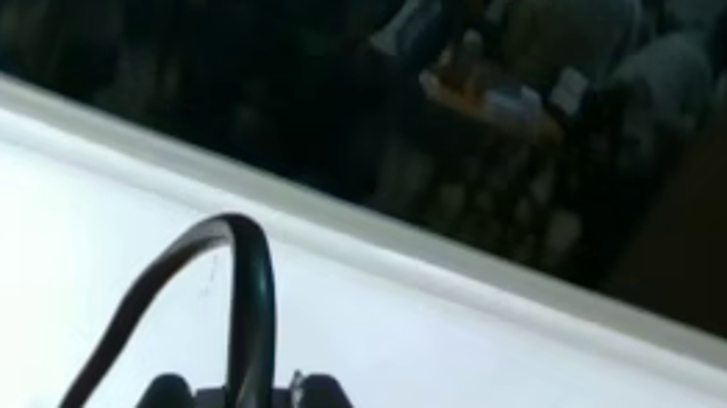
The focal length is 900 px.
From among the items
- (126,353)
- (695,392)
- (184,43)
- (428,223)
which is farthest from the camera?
(695,392)

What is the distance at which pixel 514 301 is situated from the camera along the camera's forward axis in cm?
71.3

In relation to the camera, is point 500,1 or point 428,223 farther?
point 428,223

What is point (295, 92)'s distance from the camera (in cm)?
66.0

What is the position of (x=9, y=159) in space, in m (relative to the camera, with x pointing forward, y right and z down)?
(0.599, -0.245, -0.030)

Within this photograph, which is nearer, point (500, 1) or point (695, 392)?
point (500, 1)

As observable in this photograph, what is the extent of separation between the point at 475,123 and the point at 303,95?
0.439 feet

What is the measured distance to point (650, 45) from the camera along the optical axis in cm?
69.3

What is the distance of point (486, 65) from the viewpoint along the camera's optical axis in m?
0.677

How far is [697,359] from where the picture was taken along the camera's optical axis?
774 millimetres

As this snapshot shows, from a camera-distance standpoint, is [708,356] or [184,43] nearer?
[184,43]

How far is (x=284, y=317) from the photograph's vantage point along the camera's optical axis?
2.243 ft

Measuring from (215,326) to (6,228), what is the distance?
169mm

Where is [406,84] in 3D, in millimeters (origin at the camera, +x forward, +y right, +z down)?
(673, 30, -89)

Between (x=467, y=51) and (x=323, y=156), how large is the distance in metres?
0.132

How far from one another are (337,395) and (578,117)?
64.5 centimetres

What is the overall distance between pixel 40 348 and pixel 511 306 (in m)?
0.358

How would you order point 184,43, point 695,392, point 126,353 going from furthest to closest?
point 695,392, point 126,353, point 184,43

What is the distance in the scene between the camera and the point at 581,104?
2.311ft

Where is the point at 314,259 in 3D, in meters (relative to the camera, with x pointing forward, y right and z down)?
(0.667, -0.038, 0.040)

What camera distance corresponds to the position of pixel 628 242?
0.766 metres

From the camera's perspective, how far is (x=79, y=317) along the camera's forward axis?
661 millimetres

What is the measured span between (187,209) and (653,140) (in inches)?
14.32
